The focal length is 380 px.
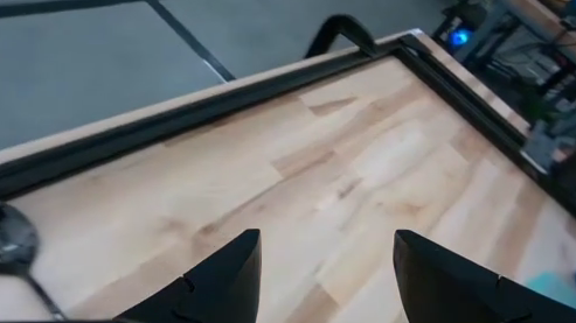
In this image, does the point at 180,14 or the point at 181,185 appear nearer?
the point at 181,185

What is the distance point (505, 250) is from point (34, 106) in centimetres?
145.3

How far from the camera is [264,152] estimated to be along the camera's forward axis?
41.1 cm

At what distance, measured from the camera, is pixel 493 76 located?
2.592 meters

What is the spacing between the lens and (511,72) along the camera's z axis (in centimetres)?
265.5

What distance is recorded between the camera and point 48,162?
0.953ft

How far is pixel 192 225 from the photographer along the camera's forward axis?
32.2 cm

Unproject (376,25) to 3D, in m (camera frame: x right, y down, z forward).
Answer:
(0.676, -1.035, 2.913)

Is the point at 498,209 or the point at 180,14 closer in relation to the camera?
the point at 498,209

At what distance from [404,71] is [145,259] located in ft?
1.817

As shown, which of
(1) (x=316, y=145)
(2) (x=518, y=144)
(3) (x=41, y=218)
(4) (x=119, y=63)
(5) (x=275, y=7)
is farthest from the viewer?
(5) (x=275, y=7)

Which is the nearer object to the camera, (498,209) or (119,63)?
(498,209)

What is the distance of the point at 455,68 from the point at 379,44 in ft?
0.748

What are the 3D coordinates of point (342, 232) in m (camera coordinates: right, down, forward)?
(0.056, 0.073, 0.385)

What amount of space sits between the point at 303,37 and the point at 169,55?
90.6 centimetres

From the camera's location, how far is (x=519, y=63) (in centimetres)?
281.8

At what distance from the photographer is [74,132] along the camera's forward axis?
0.326 metres

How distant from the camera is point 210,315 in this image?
2.39 inches

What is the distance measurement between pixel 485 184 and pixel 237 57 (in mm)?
1600

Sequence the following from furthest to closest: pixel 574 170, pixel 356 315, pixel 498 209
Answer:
pixel 574 170 > pixel 498 209 > pixel 356 315

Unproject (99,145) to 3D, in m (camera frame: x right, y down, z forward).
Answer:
(-0.157, -0.013, 0.318)

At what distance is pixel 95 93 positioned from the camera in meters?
1.448

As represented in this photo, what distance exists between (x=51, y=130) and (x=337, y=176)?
1205 millimetres
